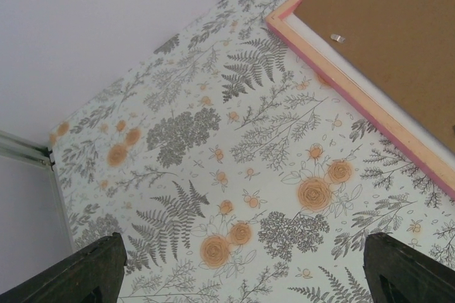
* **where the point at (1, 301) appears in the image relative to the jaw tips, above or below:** below
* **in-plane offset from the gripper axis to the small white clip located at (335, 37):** right 5.3 in / up 2.1 in
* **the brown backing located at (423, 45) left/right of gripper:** right
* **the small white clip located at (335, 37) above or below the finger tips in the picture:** above
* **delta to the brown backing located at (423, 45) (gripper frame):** right 9.1 in / up 1.9 in / forward 11.8 in
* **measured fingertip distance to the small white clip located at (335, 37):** 15.0 in
